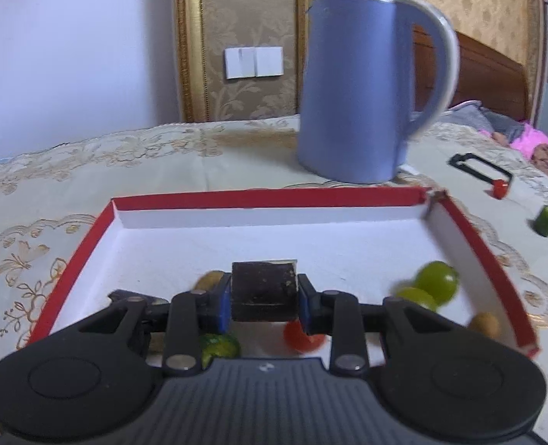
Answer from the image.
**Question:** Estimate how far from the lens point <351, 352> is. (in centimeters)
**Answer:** 6.6 cm

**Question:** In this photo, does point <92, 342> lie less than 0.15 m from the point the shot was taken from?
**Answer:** yes

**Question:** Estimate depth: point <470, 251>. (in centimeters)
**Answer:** 20.4 cm

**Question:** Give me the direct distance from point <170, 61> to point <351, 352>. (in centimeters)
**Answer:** 87.3 cm

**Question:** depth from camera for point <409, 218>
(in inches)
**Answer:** 10.4 in

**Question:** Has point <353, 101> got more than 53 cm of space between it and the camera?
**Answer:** no

